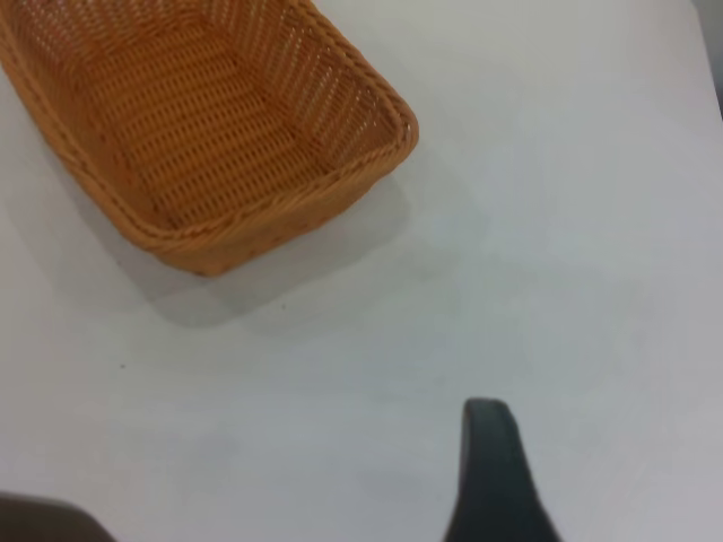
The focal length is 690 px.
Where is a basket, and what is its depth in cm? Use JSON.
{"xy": [221, 124], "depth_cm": 54.1}
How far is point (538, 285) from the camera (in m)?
0.499
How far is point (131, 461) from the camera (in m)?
0.414
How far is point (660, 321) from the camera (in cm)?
49.3
